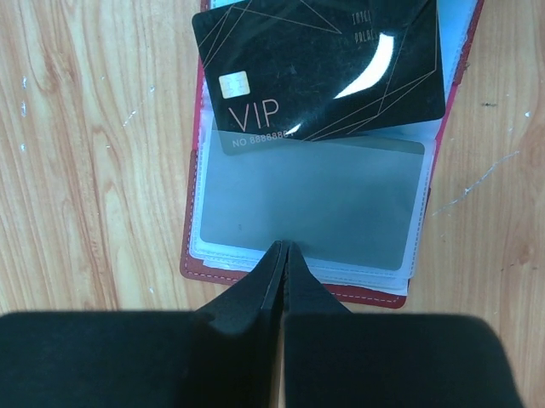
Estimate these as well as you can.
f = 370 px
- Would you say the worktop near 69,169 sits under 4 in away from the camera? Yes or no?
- No
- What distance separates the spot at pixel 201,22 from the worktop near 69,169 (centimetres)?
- 8.8 cm
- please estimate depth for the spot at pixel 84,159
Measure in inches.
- 6.5 in
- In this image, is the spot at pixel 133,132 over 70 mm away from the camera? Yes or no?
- Yes
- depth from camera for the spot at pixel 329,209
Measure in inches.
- 5.8 in
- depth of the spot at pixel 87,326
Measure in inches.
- 1.3 in
